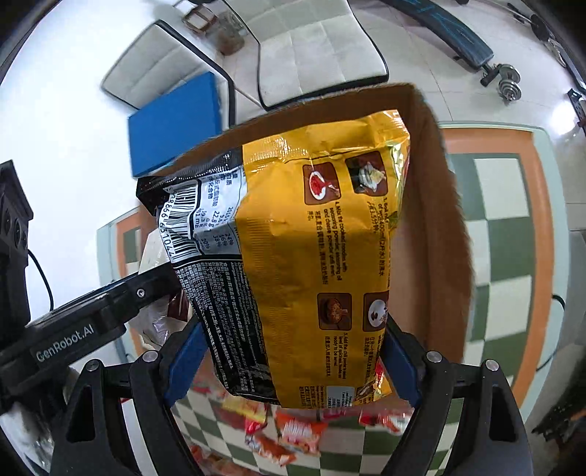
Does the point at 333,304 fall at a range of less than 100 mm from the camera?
yes

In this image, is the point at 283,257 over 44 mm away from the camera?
yes

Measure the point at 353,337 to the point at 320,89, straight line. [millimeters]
652

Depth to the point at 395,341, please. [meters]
0.080

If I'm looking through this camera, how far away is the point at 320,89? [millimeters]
519

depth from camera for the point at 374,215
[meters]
0.069

